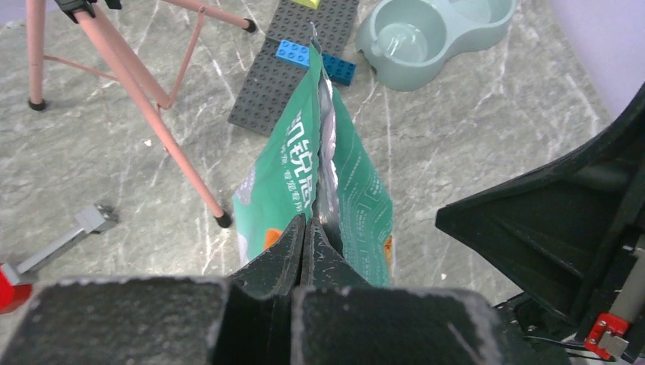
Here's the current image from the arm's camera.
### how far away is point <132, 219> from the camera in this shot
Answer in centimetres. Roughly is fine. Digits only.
48

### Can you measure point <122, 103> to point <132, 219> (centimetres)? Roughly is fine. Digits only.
19

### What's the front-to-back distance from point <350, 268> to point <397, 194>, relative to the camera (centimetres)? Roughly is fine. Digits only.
44

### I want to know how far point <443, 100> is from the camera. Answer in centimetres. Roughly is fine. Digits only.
57

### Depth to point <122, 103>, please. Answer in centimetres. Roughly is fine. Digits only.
51

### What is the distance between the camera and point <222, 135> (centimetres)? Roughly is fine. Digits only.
52

